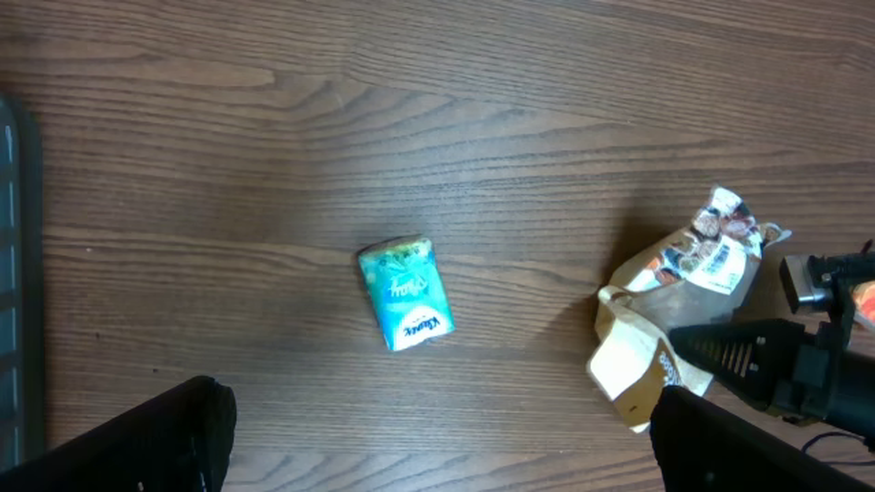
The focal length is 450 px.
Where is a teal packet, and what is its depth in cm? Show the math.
Location: (399, 268)
Opposite edges: (391, 241), (420, 342)
Size in the image = sqrt((420 - 391)**2 + (342 - 241)**2) = 105 px
Real size ~ 7.6 cm
Distance from the camera = focal length * real size / size in the image = 450 * 7.6 / 105 = 32.6 cm
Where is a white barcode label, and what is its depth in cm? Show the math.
Location: (718, 275)
Opposite edges: (707, 287), (742, 246)
Size in the image = sqrt((742 - 707)**2 + (287 - 246)**2) = 54 px
Real size ~ 3.9 cm
Distance from the camera = focal length * real size / size in the image = 450 * 3.9 / 54 = 32.5 cm
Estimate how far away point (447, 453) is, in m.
0.363
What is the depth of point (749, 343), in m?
0.327
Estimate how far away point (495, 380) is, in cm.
36.4
